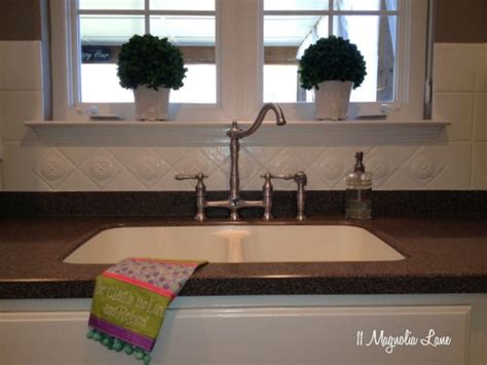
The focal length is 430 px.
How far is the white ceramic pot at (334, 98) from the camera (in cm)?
133.3
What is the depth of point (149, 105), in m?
1.320
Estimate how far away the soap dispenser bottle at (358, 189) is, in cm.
129.0
